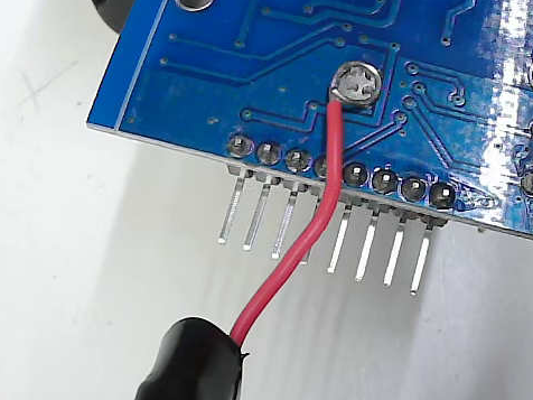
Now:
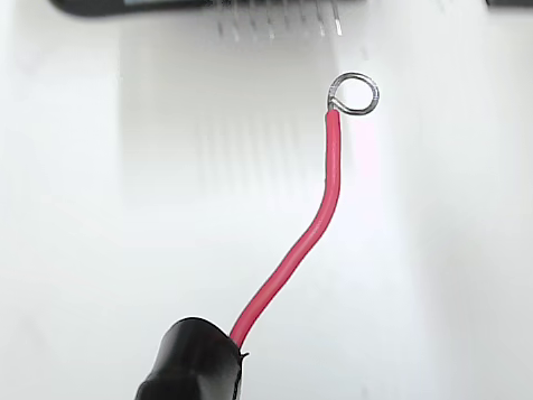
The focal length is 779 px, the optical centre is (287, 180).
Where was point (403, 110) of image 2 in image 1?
[489, 314]
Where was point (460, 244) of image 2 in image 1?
out of view
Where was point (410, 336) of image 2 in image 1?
out of view
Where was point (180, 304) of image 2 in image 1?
out of view
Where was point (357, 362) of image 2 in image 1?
out of view
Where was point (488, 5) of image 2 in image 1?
out of view
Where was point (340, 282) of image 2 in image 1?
out of view
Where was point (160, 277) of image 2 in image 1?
out of view
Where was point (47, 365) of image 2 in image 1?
out of view
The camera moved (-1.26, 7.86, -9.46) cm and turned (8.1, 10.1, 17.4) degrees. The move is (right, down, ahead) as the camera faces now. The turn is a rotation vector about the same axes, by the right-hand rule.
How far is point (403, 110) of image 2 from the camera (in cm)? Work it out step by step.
In image 1: (489, 314)
Lens distortion: too large to triangulate
Estimated depth ≈ 29.6 cm
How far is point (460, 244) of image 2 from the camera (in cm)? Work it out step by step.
In image 1: out of view, so can't triangulate
Estimated depth ≈ 27.2 cm
